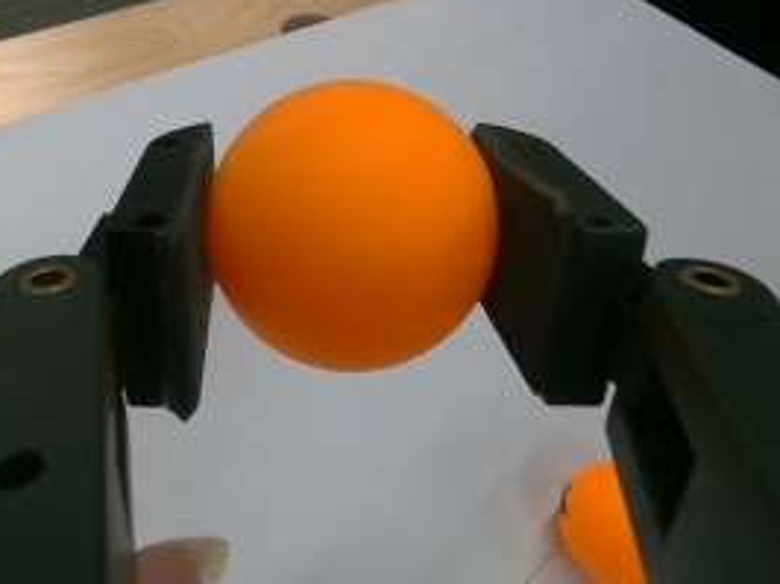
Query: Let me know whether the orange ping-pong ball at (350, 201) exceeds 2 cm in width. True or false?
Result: true
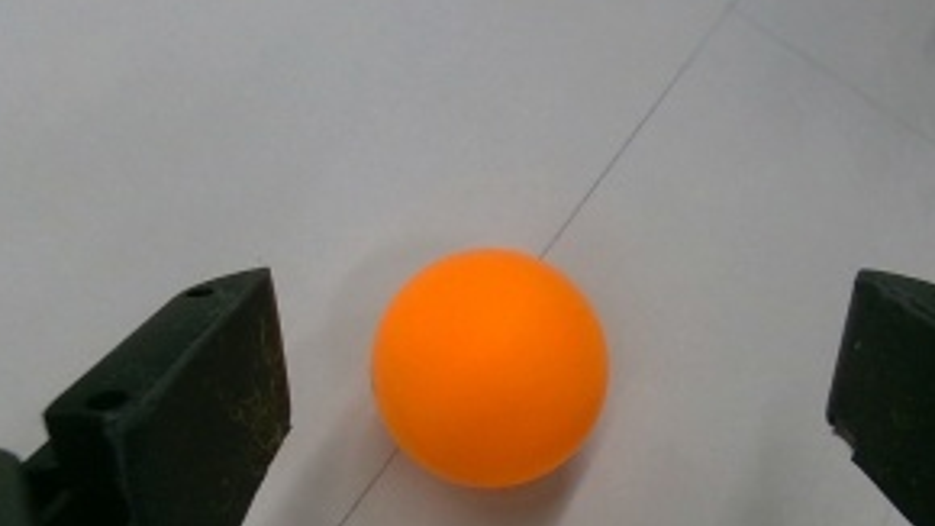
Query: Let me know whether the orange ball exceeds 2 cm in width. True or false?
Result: true
